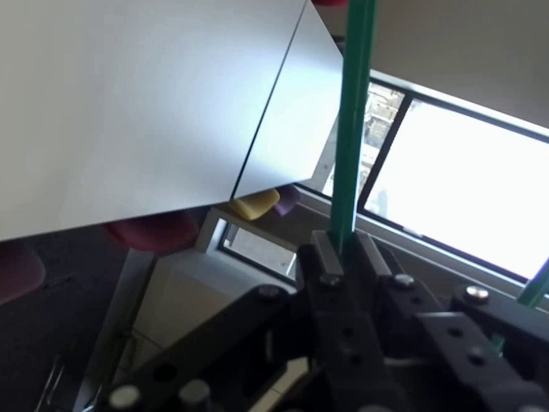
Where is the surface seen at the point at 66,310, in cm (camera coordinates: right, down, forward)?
(-111.4, 56.0, 223.4)

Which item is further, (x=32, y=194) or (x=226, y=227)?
(x=226, y=227)

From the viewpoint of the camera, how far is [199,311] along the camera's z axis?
295.8 cm

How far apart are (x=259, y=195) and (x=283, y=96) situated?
509 millimetres

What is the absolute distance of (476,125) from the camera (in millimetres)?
3196

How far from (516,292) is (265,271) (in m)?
1.873

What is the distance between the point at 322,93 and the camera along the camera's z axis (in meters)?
2.246

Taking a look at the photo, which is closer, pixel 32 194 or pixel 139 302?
pixel 32 194

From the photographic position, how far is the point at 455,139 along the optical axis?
3242 mm

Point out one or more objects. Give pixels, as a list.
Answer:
- green plastic hanger (356,121)

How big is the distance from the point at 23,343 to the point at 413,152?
285.0 centimetres

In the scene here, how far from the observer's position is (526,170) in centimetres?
311.9

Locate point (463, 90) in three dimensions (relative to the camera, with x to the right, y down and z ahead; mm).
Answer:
(1318, -809, 3041)

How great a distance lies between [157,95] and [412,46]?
2.746 metres

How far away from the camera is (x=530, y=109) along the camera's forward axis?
2932 millimetres

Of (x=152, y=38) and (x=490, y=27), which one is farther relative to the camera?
(x=490, y=27)

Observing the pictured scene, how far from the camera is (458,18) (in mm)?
3024

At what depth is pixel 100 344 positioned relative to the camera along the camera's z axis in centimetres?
274.5
